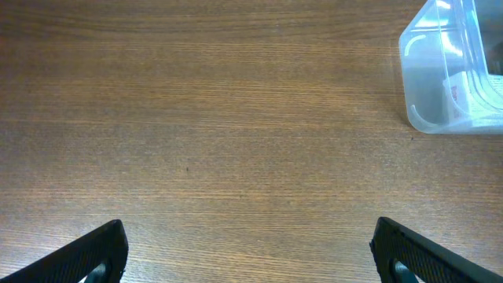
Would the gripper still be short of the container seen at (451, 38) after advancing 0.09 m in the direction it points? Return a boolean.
true

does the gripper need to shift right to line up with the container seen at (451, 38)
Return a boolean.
true

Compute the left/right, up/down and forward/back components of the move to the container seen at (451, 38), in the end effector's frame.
0.140 m right / 0.059 m up / 0.121 m forward

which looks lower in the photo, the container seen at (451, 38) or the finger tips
the finger tips

